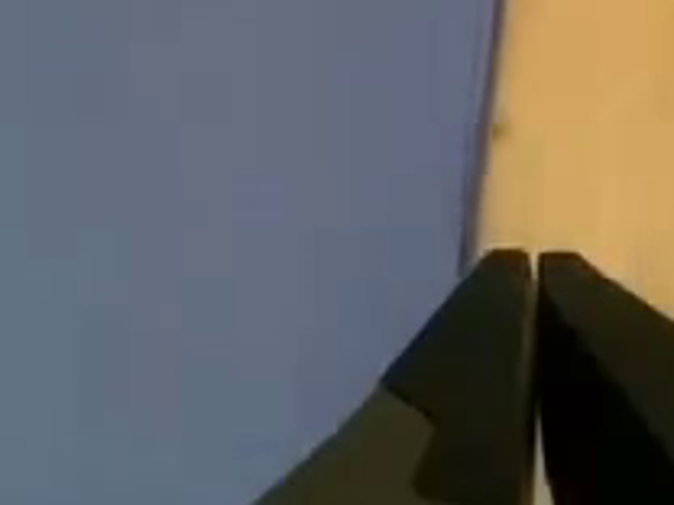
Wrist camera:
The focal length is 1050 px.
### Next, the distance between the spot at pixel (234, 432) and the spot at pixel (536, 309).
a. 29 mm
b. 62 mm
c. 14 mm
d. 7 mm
b. 62 mm

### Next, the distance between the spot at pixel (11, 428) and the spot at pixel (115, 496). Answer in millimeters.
18 mm.

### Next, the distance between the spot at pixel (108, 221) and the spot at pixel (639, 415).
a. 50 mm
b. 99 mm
b. 99 mm

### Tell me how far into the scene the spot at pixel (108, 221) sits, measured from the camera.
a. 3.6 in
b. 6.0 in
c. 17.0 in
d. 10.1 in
b. 6.0 in

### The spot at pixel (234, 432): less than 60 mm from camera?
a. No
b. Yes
a. No

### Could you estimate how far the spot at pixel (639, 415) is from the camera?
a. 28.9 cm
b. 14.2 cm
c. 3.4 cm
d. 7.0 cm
d. 7.0 cm

